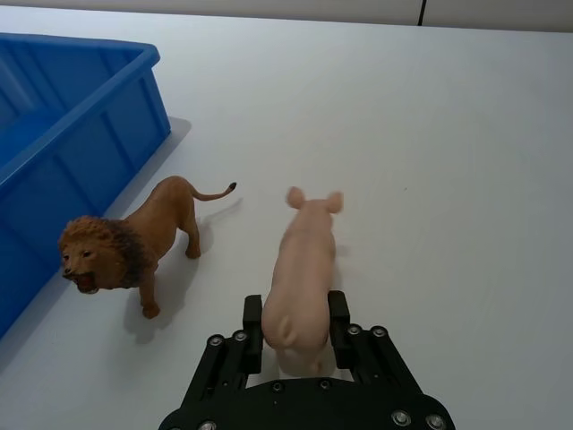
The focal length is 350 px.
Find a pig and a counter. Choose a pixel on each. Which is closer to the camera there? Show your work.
Pig: at (304, 242), depth ~ 17.2 cm
Counter: at (466, 134), depth ~ 28.9 cm
Comparison: 17.2 < 28.9
Closer: pig
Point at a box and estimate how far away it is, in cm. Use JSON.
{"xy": [86, 134], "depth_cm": 22.2}
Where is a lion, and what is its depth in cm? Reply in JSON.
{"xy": [134, 242], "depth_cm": 16.4}
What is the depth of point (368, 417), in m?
0.097
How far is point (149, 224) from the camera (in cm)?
18.0
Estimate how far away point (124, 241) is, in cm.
15.8
